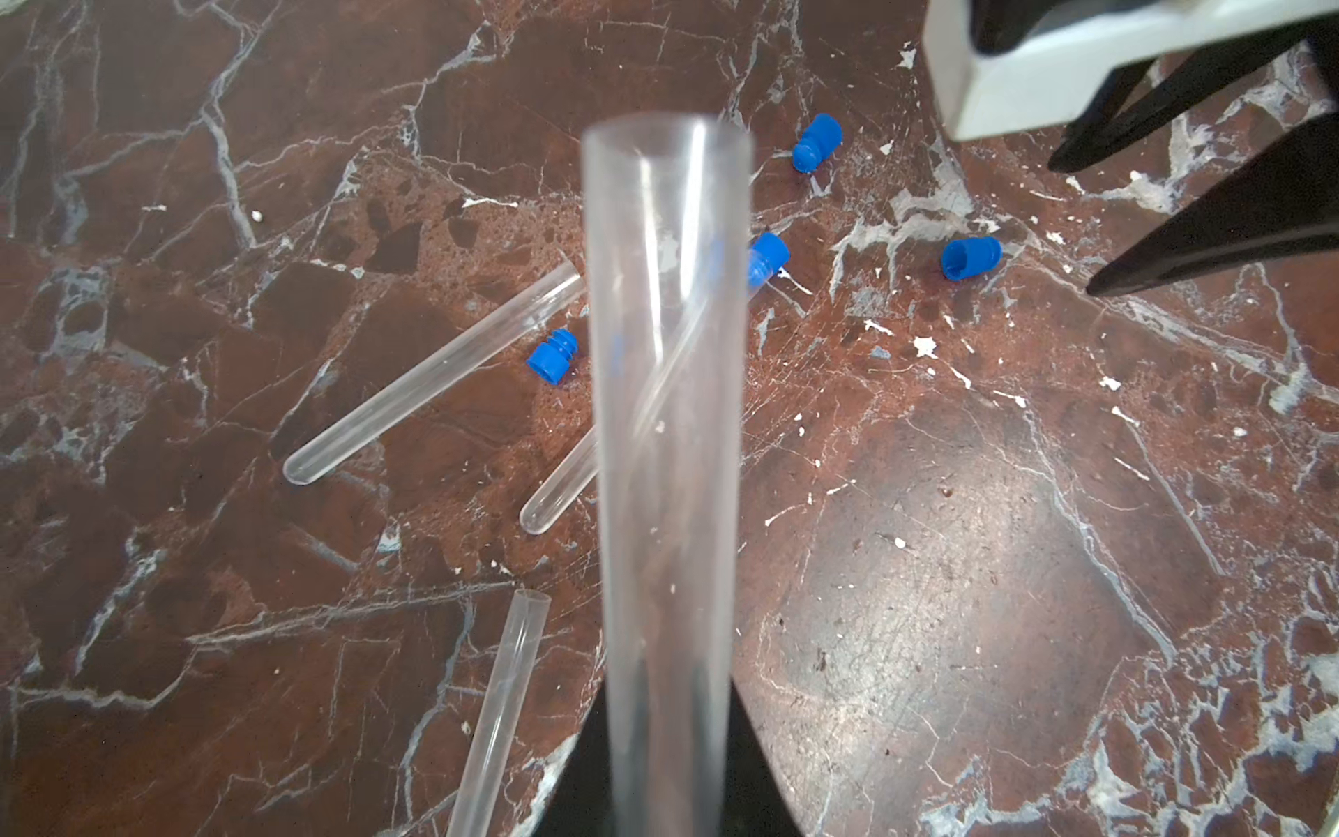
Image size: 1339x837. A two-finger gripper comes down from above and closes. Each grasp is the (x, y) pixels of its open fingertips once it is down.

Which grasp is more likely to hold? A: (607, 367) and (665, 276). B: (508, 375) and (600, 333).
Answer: B

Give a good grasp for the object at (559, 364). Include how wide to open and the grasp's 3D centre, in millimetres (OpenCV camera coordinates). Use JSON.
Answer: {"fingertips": [[527, 336], [593, 382]], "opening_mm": 37, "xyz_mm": [-49, -24, 212]}

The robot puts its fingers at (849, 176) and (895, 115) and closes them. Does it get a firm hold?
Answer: No

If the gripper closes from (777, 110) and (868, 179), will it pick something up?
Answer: Yes

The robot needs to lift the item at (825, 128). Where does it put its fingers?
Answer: [[782, 131], [842, 180]]

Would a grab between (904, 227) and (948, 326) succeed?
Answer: No

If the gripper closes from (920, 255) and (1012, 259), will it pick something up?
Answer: Yes

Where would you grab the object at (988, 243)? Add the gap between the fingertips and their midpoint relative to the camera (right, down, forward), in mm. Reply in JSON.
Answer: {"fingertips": [[961, 224], [973, 305]], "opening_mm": 37, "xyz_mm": [137, -65, 215]}

